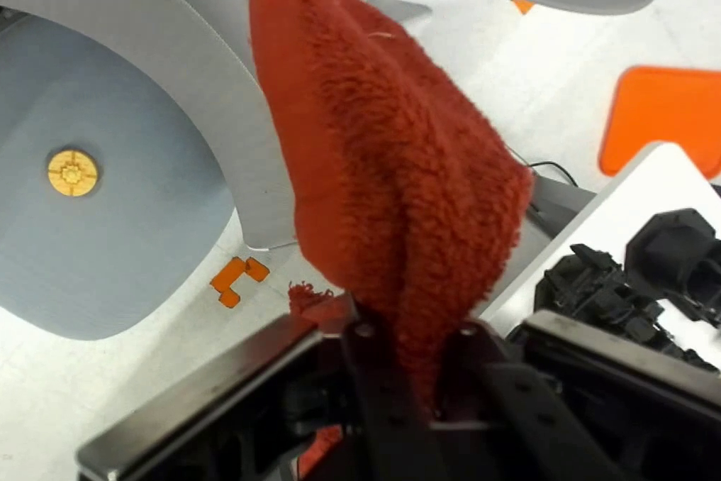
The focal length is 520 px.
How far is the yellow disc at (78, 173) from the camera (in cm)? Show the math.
Physical size: about 7.3 cm
Edge pixels: (47, 173), (97, 173)
Size in pixels = 97 - 47 = 50 px
Depth = focal length * physical size / size in pixels = 520 * 7.3 / 50 = 75.9 cm
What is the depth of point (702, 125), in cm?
142.3
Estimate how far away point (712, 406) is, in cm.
9.6
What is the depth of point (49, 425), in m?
1.441
